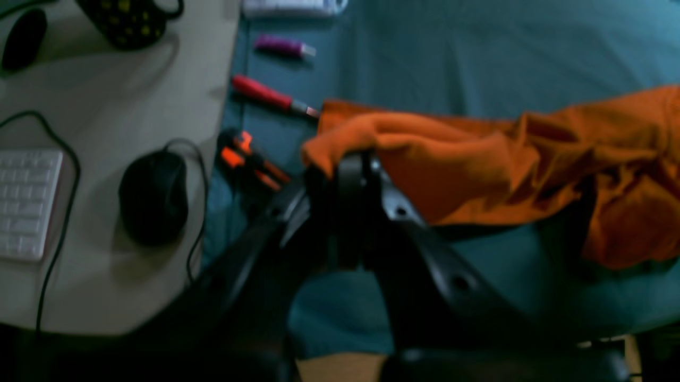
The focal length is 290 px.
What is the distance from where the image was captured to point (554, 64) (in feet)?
1.270

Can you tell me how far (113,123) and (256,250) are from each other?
411 millimetres

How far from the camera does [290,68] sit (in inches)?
15.29

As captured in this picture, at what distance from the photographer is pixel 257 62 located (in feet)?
1.285

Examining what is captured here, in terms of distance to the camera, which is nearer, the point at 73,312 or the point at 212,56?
the point at 73,312

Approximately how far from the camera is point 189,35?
0.411 metres

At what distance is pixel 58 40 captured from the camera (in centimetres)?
41.2

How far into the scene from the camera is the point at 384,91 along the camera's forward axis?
374mm

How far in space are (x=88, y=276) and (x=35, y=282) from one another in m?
0.057

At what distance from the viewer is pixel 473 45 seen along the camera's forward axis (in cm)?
39.9

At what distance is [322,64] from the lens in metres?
0.390

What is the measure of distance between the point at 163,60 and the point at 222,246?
0.287 meters

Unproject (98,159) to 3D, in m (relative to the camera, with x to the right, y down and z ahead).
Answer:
(-0.299, -0.041, 0.344)

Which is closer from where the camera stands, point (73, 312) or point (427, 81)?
point (73, 312)

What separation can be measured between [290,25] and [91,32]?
0.962ft

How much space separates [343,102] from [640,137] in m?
0.308

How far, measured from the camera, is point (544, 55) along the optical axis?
1.286 ft

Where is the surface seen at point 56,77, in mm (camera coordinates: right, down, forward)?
(-396, -160, 387)

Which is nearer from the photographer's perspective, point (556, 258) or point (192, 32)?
point (556, 258)

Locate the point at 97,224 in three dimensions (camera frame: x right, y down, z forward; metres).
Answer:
(-0.276, 0.033, 0.317)

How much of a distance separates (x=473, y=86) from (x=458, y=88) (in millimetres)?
20
